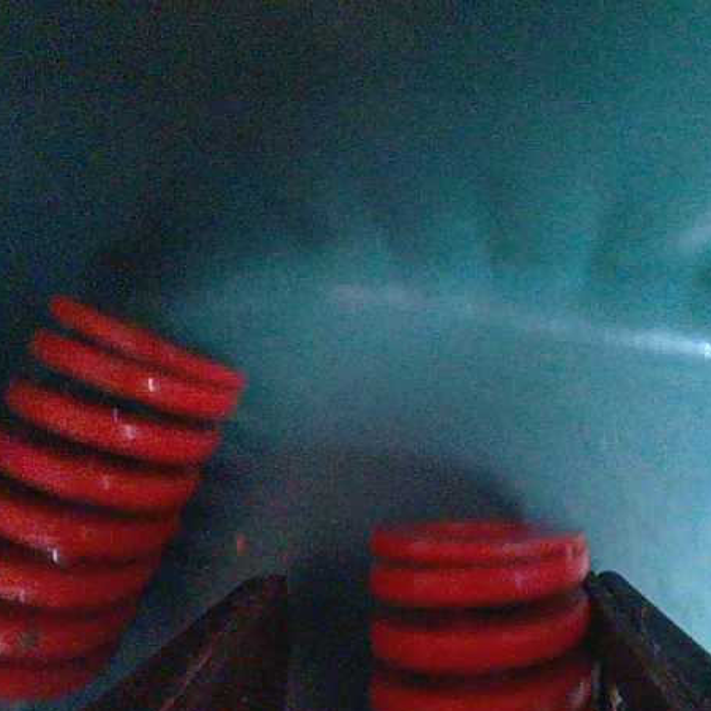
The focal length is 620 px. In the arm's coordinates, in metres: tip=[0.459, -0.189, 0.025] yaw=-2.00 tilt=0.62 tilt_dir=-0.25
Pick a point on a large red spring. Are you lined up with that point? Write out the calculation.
Large red spring: at (26, 591)
Going straight down, the gripper lands at: (429, 603)
Offset right in the image: about -0.049 m
Offset up in the image: about 0.005 m
Image right, in the arm's axes = (cos(yaw), sin(yaw)) = (cos(-2.00), sin(-2.00)) = (-0.416, -0.909)
Image up, in the arm's axes = (-sin(yaw), cos(yaw)) = (0.909, -0.416)
Move = offset right * image right + offset up * image up = -0.049 * (-0.416, -0.909) + 0.005 * (0.909, -0.416) = (0.025, 0.042) m
New position = tip + move = (0.459, -0.189) + (0.025, 0.042) = (0.484, -0.147) m
Length of the move = sqrt(0.025^2 + 0.042^2) = 0.049 m
Lined up (within 0.02 m)? 0.049 >= 0.02, so no
